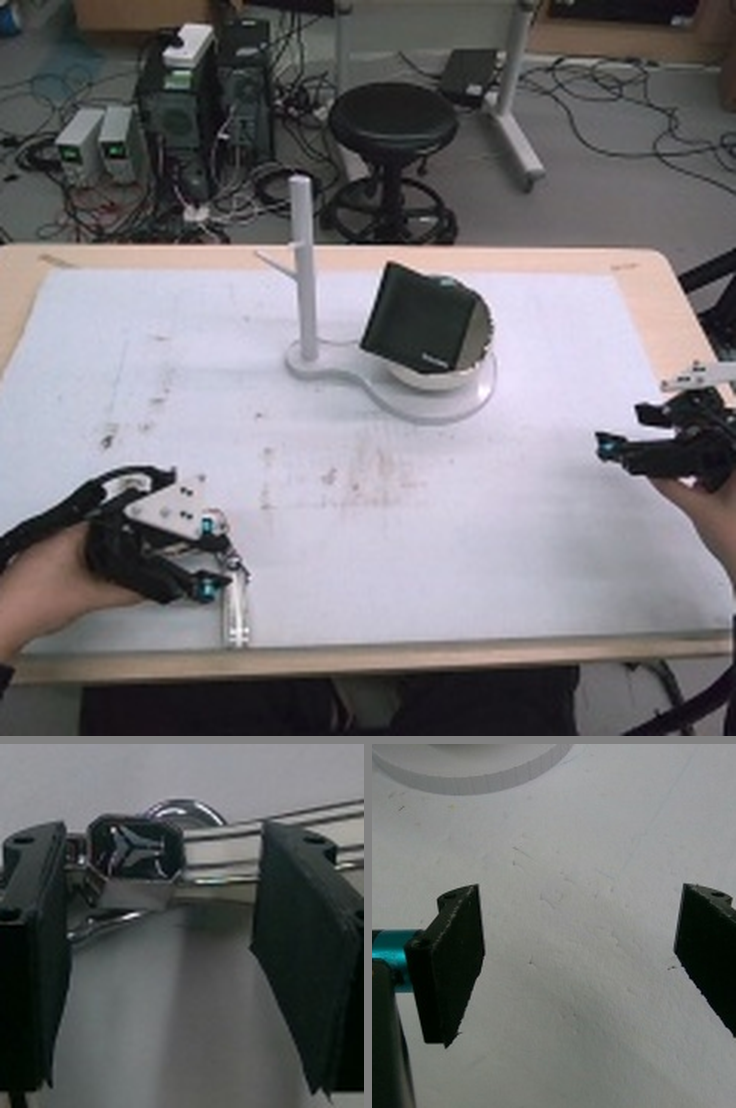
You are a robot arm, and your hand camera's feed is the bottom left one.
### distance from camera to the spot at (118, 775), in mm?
131

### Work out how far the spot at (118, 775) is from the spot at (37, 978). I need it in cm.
6.8

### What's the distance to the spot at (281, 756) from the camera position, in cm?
13.7

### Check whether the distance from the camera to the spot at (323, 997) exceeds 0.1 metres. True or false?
false

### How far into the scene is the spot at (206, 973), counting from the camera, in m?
0.125

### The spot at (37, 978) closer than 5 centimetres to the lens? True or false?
false

